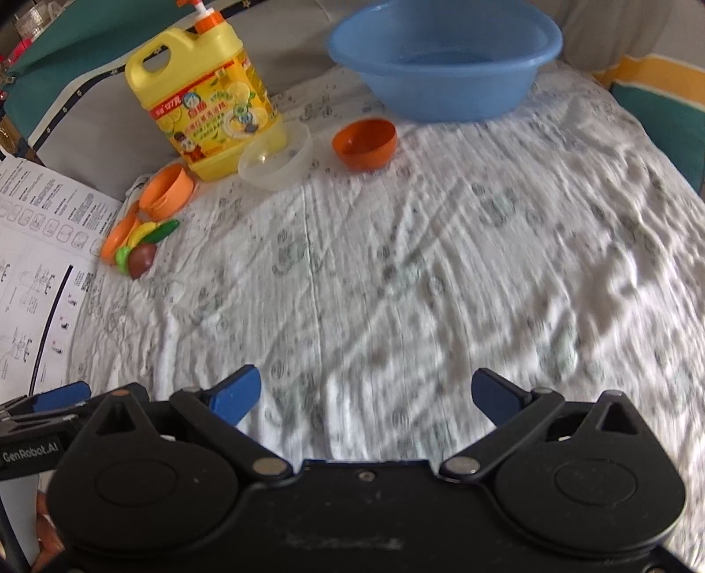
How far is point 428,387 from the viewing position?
0.668 ft

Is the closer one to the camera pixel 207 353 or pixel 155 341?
pixel 207 353

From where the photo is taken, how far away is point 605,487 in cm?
4.0

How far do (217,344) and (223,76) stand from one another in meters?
0.29

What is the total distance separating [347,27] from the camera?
1.057 feet

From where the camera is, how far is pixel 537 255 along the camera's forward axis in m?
0.22

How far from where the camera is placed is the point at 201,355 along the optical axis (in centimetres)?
27.1

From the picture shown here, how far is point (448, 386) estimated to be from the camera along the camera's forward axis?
0.20 metres

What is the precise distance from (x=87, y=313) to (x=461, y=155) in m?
0.58

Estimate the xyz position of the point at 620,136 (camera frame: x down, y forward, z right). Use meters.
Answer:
(-0.170, 0.248, 0.282)

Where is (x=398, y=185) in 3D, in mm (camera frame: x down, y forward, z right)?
(-100, 300, 31)

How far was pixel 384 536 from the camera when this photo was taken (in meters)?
0.04

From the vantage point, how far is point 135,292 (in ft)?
1.16

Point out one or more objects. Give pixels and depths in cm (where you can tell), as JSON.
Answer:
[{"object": "small orange bowl", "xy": [365, 144]}, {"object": "basin", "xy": [445, 62]}, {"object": "clear bowl", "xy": [276, 162]}, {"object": "jug", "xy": [207, 102], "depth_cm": 30.9}]

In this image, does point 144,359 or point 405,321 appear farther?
point 144,359

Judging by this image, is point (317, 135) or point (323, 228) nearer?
point (323, 228)

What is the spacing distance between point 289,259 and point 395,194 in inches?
4.53

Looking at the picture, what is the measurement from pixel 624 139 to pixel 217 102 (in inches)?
18.48
